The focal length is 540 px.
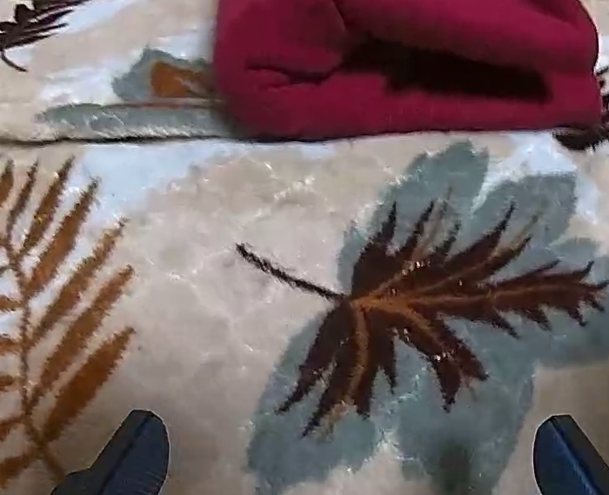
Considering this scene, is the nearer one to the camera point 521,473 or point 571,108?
point 521,473

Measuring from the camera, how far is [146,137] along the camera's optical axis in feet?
0.74

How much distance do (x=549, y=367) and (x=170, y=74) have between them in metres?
0.22

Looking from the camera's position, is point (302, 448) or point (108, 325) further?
point (108, 325)

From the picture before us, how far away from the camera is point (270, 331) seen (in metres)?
0.17

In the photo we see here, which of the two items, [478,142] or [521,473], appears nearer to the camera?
[521,473]

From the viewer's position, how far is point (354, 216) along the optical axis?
20.1cm

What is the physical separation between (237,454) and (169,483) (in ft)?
0.07

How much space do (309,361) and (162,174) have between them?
9.9 centimetres

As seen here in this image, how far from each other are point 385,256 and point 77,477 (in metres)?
0.13

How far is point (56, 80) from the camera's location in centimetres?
25.6

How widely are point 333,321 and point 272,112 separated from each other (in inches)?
3.55

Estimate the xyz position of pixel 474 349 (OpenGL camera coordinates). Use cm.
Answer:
(5.4, -3.2, -16.3)

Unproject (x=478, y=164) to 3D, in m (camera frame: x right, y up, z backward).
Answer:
(0.073, 0.036, -0.217)

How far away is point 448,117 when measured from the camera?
0.734ft

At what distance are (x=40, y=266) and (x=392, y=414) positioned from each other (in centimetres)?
13.6

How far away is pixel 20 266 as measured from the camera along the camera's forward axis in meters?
0.18

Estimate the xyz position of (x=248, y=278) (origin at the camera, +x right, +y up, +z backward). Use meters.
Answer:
(-0.019, -0.010, -0.181)

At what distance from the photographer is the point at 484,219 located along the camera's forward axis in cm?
20.1

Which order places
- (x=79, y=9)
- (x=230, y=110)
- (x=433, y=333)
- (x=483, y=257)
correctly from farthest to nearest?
(x=79, y=9)
(x=230, y=110)
(x=483, y=257)
(x=433, y=333)

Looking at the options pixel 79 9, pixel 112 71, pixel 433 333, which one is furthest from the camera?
pixel 79 9

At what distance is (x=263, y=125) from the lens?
0.22m

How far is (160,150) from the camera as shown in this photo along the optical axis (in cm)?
21.7
